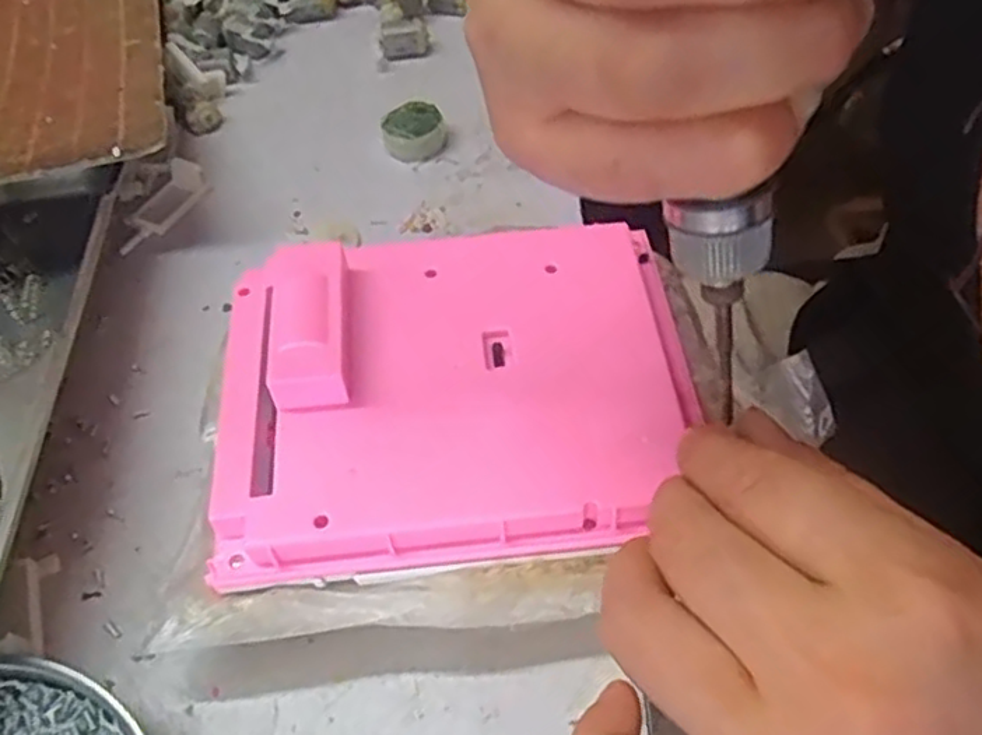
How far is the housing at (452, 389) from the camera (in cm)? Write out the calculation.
Endpoints: (212, 465), (701, 408)
Physical span: about 16.7 cm
Apparent span = sqrt((701 - 212)^2 + (465 - 408)^2) = 492 px
Focal length: about 830 px
Distance from the camera = focal length * physical span / apparent span = 830 * 16.7 / 492 = 28.2 cm
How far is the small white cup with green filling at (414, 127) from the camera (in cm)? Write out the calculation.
Endpoints: (381, 130), (447, 130)
Physical span: about 3.5 cm
Apparent span = 447 - 381 = 66 px
Distance from the camera = focal length * physical span / apparent span = 830 * 3.5 / 66 = 44.0 cm
